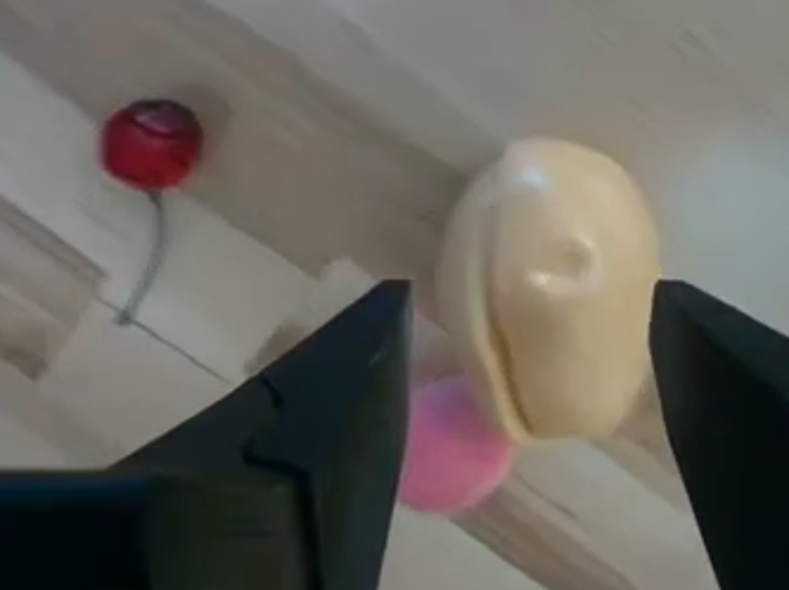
(1) Is the red cherry at x=152, y=145 positioned to the left or right of the gripper in this frame? Reply in plain English.
Solution: Looks like left.
(2) Along the gripper's forward direction, how far do the fingertips have left to the red cherry at x=152, y=145? Reply in plain English.
Solution: Estimated 5.4 centimetres.
(3) How much should the hand move up or down, in its own frame, to line up with the red cherry at x=152, y=145? Reply in plain English.
Solution: About 1.0 centimetres up.
